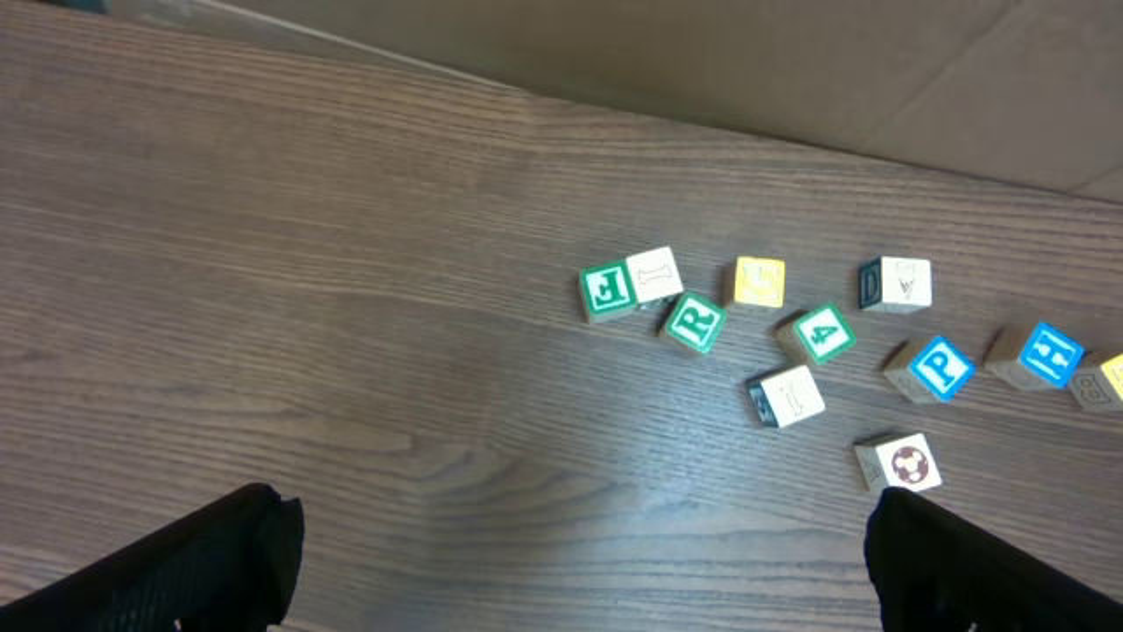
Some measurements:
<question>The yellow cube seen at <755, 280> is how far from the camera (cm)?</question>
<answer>Roughly 35.6 cm.</answer>
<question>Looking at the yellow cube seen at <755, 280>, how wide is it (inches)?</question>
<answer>1.4 in or so.</answer>
